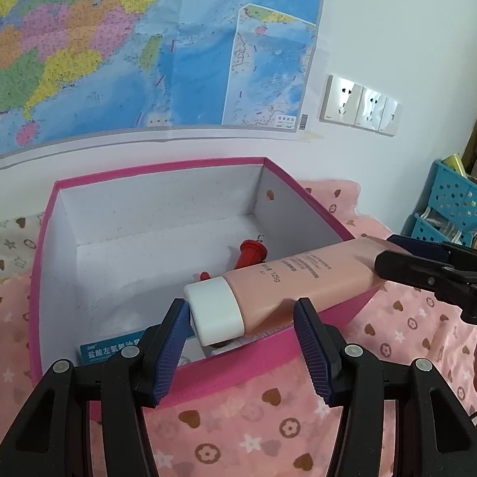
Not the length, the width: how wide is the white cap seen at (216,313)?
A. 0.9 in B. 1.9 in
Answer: A.
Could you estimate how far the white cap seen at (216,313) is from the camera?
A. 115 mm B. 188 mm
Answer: A.
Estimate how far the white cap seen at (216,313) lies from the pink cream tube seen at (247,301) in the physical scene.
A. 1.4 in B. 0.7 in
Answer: B.
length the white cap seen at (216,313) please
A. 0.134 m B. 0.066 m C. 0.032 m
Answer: C.
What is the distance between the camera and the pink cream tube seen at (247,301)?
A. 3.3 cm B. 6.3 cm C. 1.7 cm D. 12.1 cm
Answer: D.
